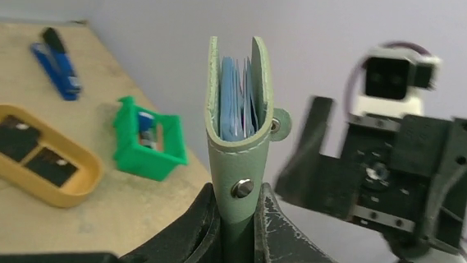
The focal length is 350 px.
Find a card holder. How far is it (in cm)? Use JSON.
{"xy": [239, 120], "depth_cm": 10.4}
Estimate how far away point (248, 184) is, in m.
0.099
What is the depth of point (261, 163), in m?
0.099
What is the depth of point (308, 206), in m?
0.303
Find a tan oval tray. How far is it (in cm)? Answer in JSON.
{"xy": [83, 186], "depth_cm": 58.1}
